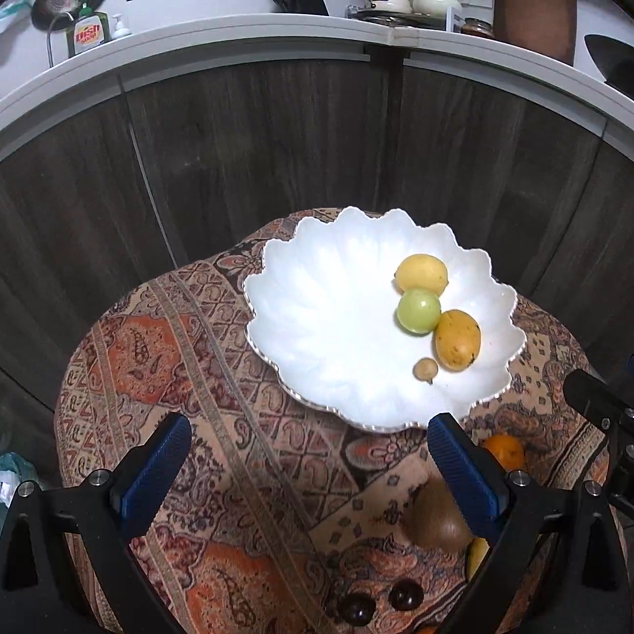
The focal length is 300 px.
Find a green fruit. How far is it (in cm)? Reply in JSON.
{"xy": [419, 305], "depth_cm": 29.0}
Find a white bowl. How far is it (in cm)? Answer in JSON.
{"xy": [325, 298], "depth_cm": 34.5}
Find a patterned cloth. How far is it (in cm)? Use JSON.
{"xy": [281, 513], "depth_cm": 21.3}
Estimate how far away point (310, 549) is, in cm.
19.3
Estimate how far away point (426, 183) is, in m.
0.473
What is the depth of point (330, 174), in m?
0.504
